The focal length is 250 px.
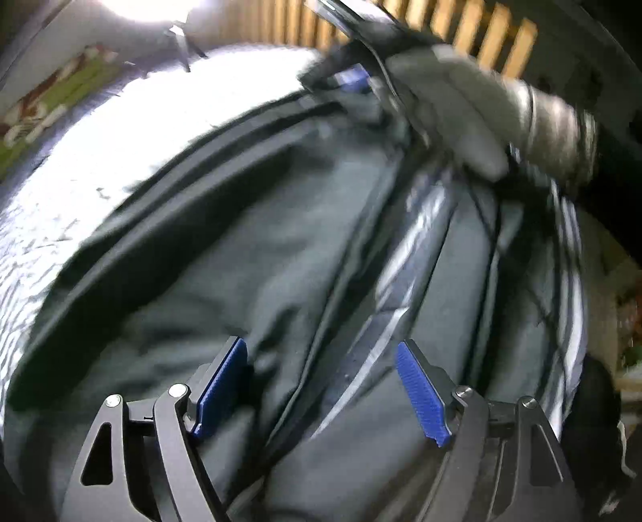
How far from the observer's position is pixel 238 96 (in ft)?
0.984

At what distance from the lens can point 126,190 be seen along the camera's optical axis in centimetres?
19.8

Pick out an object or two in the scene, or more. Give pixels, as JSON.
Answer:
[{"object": "striped bedsheet", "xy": [64, 188]}]

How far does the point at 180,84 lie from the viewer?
13.80 inches

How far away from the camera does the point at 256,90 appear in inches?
12.27

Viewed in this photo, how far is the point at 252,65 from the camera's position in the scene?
1.291 feet

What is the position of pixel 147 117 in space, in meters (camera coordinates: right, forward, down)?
(-0.302, 0.280, -0.266)

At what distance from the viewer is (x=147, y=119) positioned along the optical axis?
276 millimetres

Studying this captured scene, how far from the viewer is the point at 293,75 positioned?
14.02 inches

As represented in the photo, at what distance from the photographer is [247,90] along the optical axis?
0.314 m
